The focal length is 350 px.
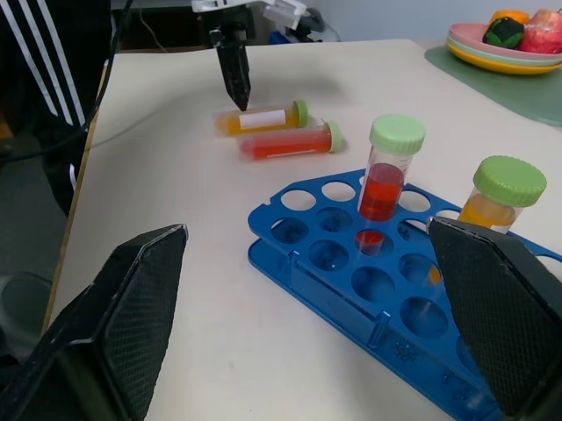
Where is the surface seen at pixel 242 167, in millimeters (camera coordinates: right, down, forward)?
(-36, -46, 375)

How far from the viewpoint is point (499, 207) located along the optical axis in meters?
0.191

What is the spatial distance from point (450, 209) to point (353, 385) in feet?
0.518

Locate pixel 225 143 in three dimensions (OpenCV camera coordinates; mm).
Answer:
(-60, -79, 409)

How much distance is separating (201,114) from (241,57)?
0.103 meters

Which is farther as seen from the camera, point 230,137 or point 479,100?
point 479,100

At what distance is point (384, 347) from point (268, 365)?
0.076 metres

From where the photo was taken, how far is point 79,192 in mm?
342

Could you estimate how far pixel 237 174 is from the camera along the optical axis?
1.201 ft

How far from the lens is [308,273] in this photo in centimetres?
23.3

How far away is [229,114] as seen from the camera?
0.454 m

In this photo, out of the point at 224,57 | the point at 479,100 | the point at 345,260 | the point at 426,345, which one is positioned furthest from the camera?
the point at 479,100

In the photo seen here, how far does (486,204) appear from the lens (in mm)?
193

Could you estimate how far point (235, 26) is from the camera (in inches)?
14.13

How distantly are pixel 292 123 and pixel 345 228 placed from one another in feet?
0.653

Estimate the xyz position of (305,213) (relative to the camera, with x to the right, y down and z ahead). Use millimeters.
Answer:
(22, 2, 265)

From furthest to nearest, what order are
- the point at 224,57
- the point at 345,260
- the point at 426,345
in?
the point at 224,57
the point at 345,260
the point at 426,345

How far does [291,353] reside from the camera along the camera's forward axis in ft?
0.749

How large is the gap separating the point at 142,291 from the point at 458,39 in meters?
0.712

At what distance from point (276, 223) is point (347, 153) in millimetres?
174

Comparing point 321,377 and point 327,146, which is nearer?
point 321,377

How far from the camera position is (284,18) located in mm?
360

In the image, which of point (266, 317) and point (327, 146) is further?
point (327, 146)
